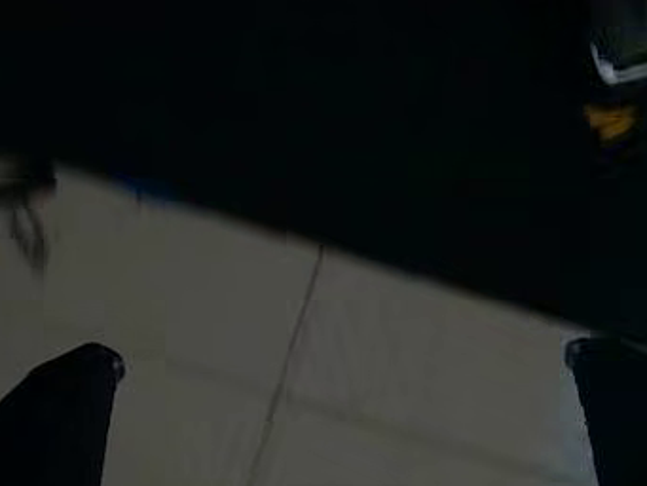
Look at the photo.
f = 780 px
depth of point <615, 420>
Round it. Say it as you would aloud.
nine centimetres
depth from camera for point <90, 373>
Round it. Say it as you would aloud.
nine centimetres
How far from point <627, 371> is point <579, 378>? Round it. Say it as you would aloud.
one centimetre
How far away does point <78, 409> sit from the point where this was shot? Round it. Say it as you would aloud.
nine centimetres
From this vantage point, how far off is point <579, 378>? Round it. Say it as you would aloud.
eleven centimetres
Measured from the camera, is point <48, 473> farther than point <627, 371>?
no
